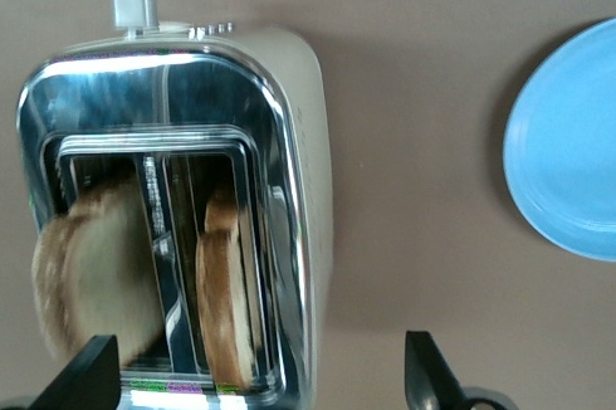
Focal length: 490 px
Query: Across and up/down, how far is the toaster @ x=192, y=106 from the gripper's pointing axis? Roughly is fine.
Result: 4 cm to the left, then 8 cm up.
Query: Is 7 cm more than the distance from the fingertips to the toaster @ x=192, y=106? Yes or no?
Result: No.
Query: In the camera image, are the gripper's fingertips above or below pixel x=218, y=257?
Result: Below.
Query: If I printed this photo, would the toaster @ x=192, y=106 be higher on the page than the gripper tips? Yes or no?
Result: Yes.
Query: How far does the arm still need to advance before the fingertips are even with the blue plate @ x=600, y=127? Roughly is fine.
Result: 23 cm.
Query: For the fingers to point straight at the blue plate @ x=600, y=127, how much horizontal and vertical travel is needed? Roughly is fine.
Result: 25 cm to the right, then 7 cm up.
